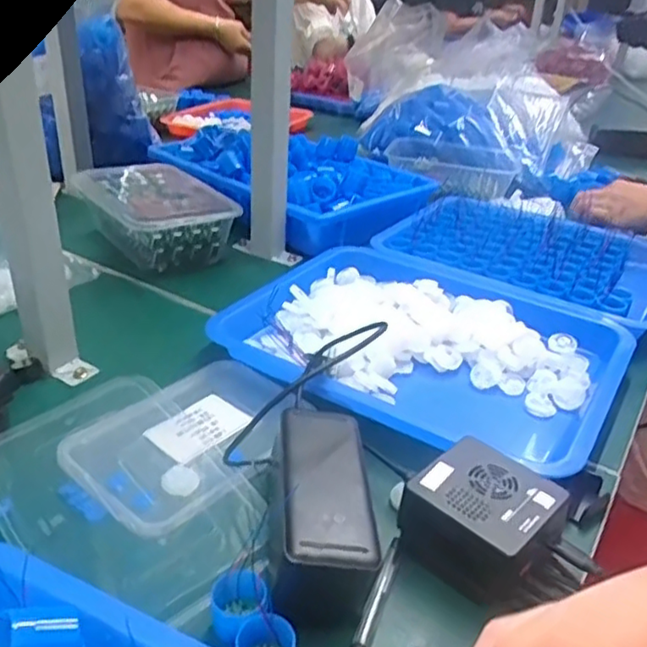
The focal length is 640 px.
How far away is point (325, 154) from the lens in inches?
36.97

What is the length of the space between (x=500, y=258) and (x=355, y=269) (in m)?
0.176

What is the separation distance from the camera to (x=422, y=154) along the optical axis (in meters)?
1.046

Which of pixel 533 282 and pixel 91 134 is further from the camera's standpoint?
pixel 91 134

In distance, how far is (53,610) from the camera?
319 millimetres

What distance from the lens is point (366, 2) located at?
2.155 m

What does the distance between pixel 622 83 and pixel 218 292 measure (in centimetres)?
182.4

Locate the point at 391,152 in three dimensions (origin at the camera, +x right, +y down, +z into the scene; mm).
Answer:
(115, -287, 1081)

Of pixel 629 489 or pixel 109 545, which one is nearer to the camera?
pixel 109 545

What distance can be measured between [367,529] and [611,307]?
406 millimetres

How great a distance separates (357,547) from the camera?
0.342 metres

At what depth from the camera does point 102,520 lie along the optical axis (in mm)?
409

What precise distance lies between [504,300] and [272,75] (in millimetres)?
333

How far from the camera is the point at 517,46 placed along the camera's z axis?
122.3 cm

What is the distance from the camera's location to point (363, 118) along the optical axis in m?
1.375

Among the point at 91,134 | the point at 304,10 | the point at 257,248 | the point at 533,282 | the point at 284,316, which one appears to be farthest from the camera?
the point at 304,10

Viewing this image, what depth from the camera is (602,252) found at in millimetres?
765

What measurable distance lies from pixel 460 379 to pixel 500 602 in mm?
232

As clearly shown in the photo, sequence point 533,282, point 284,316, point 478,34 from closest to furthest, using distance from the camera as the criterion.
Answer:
1. point 284,316
2. point 533,282
3. point 478,34

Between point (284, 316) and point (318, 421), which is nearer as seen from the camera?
point (318, 421)

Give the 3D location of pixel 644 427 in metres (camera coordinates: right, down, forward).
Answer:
(0.431, 0.139, 0.863)

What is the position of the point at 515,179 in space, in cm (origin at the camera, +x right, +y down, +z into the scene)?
(30.0, -22.5, 100.8)

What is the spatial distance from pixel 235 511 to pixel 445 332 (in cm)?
28.0
